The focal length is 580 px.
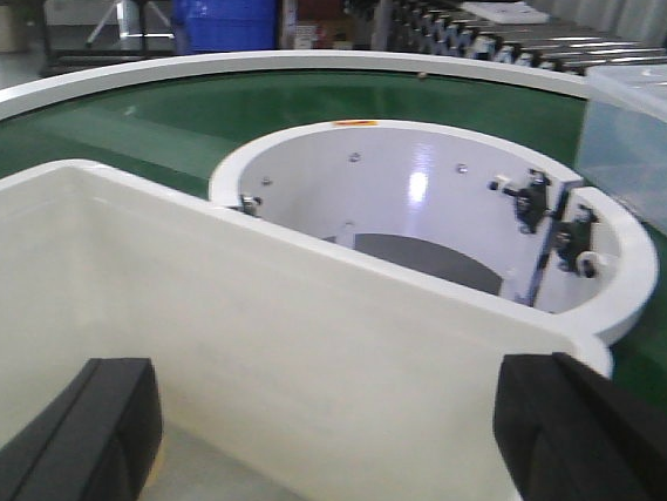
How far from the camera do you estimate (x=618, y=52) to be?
2.03 metres

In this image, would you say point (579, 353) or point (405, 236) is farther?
point (405, 236)

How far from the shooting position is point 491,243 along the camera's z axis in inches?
42.06

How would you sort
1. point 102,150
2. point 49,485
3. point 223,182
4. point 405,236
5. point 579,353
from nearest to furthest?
point 49,485
point 579,353
point 223,182
point 102,150
point 405,236

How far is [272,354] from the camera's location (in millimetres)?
403

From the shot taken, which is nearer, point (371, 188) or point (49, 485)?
point (49, 485)

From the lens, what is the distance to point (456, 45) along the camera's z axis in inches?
92.03

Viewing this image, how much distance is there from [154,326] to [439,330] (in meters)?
0.24

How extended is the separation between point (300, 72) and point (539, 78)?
61.0 cm

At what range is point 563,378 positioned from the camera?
0.361 ft

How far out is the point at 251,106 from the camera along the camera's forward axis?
125.2 cm

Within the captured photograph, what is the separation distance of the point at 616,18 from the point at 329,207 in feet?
6.37

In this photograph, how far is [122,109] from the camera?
118.7cm

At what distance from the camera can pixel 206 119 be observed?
3.857 feet

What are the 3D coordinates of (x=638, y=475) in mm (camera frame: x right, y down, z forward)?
(44, 33, 86)

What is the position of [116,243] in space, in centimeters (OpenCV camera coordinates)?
(-16.4, -0.5, 43.7)

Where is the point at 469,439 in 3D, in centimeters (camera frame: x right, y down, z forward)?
(8.0, 11.1, 34.2)

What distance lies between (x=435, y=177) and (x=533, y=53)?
1136mm

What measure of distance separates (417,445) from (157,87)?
1173 millimetres

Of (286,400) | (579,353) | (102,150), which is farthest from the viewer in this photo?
(102,150)

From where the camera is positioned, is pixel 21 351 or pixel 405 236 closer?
pixel 21 351

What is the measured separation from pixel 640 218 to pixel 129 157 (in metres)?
0.83

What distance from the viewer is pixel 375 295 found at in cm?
34.0
